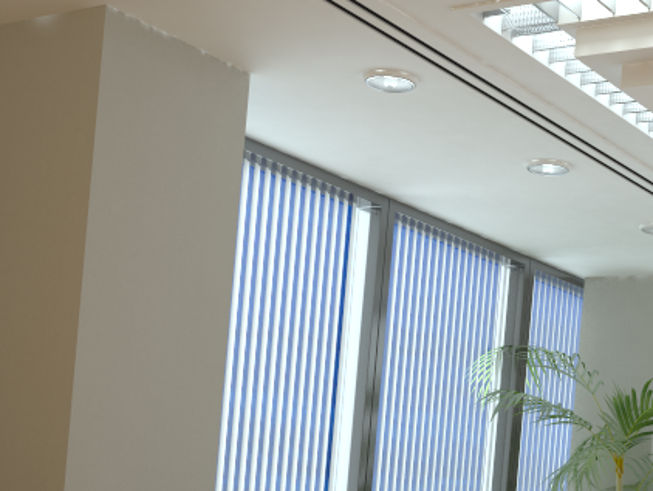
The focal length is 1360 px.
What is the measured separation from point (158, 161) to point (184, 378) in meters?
0.83

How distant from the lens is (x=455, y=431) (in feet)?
27.8

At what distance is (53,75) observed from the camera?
536cm

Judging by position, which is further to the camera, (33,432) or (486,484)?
(486,484)

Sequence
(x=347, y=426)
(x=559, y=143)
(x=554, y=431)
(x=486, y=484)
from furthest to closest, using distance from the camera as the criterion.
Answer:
(x=554, y=431) > (x=486, y=484) > (x=347, y=426) > (x=559, y=143)

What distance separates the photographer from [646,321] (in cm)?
911

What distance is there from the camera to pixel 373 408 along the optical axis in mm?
7537

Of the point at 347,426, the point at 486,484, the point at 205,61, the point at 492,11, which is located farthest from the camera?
the point at 486,484

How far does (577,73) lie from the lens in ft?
18.2

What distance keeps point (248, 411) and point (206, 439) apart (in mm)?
1370

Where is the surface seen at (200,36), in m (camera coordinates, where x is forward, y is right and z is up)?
(5.48, -0.47, 0.77)

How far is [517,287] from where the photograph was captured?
8926 millimetres

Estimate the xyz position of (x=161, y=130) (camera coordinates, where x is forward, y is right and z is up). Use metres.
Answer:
(5.43, -0.62, 0.42)

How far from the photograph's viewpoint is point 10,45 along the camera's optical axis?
5.55m

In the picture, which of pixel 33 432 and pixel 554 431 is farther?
pixel 554 431

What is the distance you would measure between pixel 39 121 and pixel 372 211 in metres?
2.71

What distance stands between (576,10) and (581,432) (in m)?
4.90

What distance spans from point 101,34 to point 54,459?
1.54 m

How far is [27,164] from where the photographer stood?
211 inches

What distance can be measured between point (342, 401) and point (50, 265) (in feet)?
8.98

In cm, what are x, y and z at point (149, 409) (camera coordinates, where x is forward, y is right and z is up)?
(528, -68, -63)

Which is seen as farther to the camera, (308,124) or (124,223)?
(308,124)

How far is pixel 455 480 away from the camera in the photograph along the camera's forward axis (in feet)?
27.7
